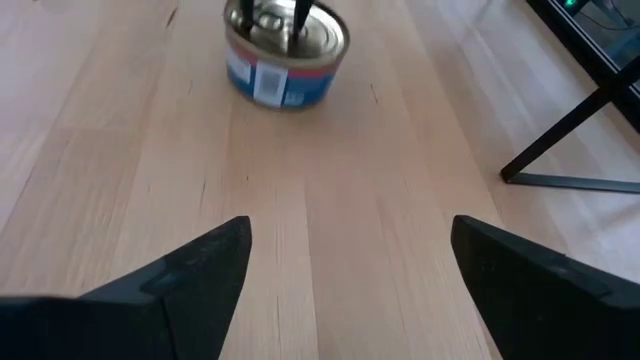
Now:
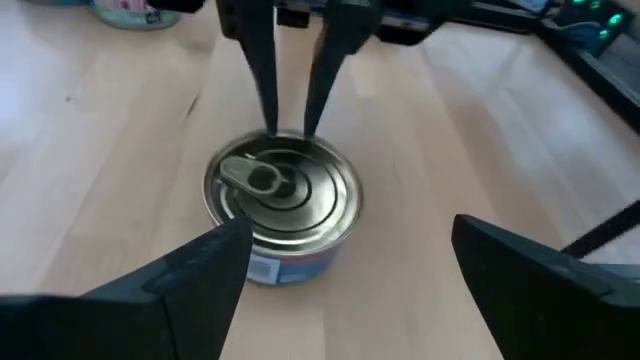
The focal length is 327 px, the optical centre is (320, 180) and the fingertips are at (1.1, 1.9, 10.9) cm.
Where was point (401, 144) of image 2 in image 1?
[380, 71]
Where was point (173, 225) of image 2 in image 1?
[162, 121]
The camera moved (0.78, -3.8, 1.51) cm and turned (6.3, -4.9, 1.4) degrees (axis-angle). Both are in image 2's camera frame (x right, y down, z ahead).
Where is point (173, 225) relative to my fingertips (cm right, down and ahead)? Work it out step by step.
In image 1: (162, 121)
Lens distortion: small
With the camera's turn undone = (162, 121) rotated by (-6.3, 4.9, -1.4) degrees = (196, 162)
Shift in y = 162 - 225 = -63 px
Pixels from centre = 162 - 180 = -18 px
Depth = (focal length · move down - pixels from centre · move ahead) / shift = (327 · (-3.8) - (-18) · 1.51) / (-63) = (-1242.6 - (-27.18)) / (-63) = -1215.42 / (-63) = 19.3 cm
Right of the camera = (x - centre x) · depth / focal length = (173 - 320) · 19.3 / 327 = -8.7 cm
Down from the camera = (y - centre y) · depth / focal length = (225 - 180) · 19.3 / 327 = 2.7 cm
From the fingertips = (right, down, depth) - fingertips = (-8.7, 2.7, 19.3) - (1.1, 1.9, 10.9) = (-9.8, 0.8, 8.4) cm
Between the fingers? no
